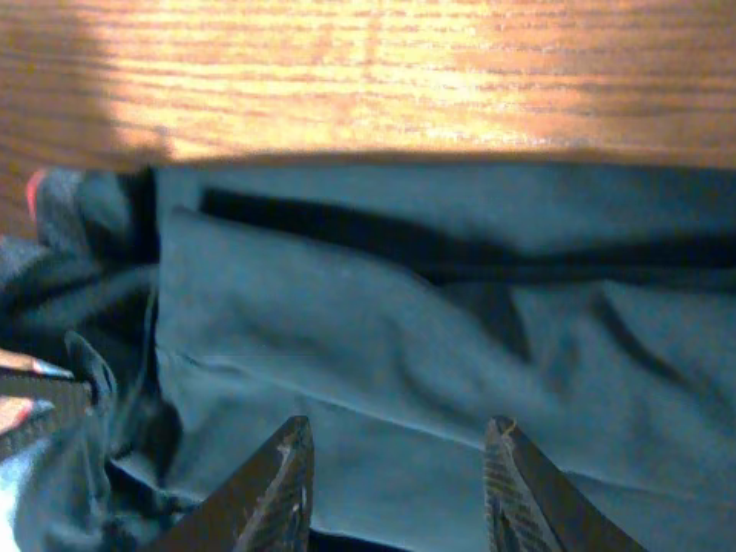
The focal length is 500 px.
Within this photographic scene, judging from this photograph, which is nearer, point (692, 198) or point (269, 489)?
point (269, 489)

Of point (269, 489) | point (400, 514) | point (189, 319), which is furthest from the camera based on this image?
point (189, 319)

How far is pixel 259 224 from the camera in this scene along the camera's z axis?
0.225 meters

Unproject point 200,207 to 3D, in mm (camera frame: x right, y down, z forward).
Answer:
(-77, -31, 234)

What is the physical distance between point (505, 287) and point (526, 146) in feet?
0.172

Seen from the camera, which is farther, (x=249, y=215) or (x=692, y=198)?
(x=249, y=215)

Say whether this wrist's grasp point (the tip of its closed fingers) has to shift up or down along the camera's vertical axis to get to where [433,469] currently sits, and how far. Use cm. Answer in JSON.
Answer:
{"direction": "down", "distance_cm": 4.2}

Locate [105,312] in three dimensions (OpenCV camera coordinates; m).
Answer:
(-0.122, 0.017, 0.240)

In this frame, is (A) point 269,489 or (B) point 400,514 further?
(B) point 400,514

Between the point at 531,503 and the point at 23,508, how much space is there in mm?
300

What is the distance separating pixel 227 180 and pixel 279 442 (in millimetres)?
168

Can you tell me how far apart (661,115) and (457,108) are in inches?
2.79

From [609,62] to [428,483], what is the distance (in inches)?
6.67

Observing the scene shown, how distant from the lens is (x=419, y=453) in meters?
0.198

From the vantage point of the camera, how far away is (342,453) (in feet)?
0.681

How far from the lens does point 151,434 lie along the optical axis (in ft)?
0.798

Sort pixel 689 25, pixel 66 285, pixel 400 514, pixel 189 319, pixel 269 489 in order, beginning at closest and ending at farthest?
pixel 269 489, pixel 689 25, pixel 400 514, pixel 189 319, pixel 66 285

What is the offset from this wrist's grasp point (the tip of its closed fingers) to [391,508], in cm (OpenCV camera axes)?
(0.4, 5.8, 10.3)

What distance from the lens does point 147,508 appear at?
0.842ft

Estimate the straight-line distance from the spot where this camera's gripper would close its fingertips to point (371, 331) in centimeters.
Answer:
9.5

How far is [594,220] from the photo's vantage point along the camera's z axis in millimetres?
172

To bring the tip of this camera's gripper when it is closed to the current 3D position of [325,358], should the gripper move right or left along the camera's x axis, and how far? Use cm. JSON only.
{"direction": "left", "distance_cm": 2.2}

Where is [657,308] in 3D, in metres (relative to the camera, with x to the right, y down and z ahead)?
(0.095, 0.011, 0.156)

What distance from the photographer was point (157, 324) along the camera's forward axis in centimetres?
23.4

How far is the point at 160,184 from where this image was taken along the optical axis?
0.793 ft

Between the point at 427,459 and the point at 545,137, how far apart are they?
131 mm

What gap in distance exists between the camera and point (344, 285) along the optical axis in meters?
0.192
